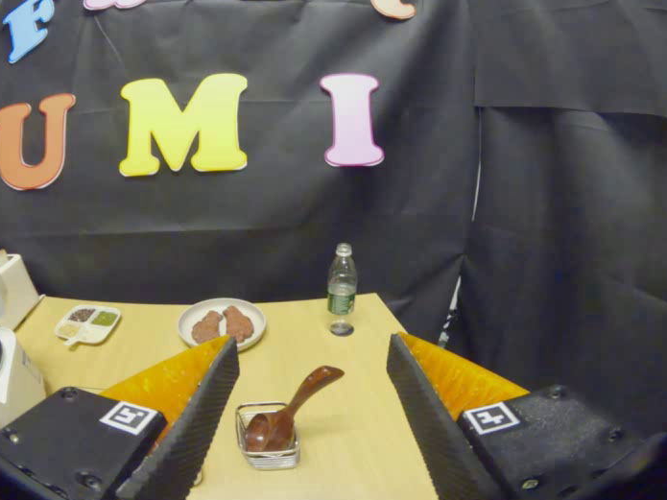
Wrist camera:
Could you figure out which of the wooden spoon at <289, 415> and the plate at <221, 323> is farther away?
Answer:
The plate
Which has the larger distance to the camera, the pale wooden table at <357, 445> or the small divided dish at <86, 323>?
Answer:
The small divided dish
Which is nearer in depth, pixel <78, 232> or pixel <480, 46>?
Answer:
Pixel <78, 232>
